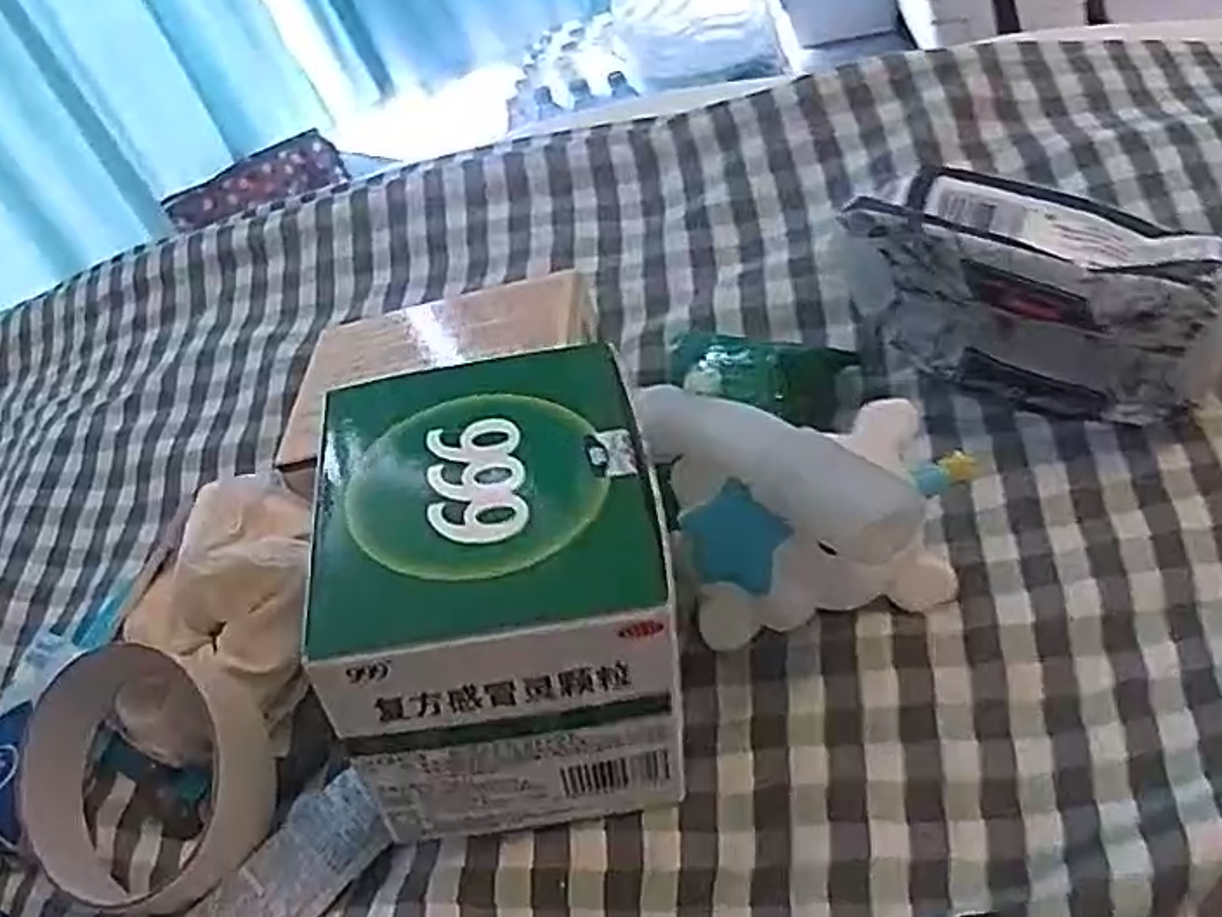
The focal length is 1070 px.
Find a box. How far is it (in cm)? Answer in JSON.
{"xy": [492, 633], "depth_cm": 21.0}
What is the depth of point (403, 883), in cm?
28.0
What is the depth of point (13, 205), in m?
1.22
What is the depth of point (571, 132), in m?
0.44
